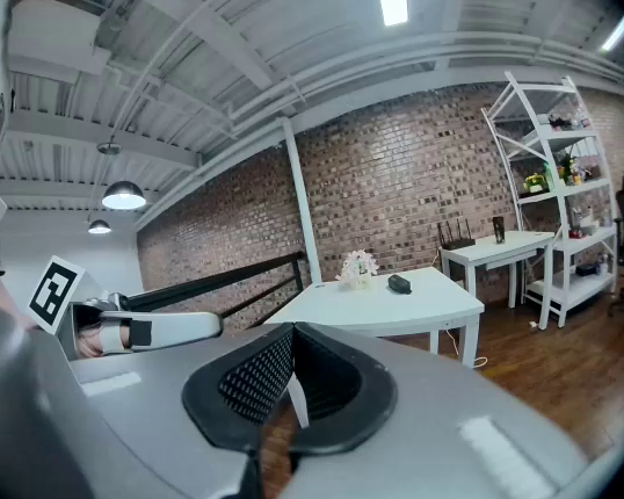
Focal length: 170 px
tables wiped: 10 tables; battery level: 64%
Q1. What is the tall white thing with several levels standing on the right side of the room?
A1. It is a shelving unit with plants and other items on it.

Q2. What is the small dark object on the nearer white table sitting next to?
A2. the pale pink flowers

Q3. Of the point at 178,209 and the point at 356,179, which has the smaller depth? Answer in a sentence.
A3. In the depth comparison of the point at 178,209 and the point at 356,179, the closer one is the point at 356,179.

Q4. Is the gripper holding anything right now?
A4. No, it's holding nothing.

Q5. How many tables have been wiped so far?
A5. So far, 10 tables have been wiped.

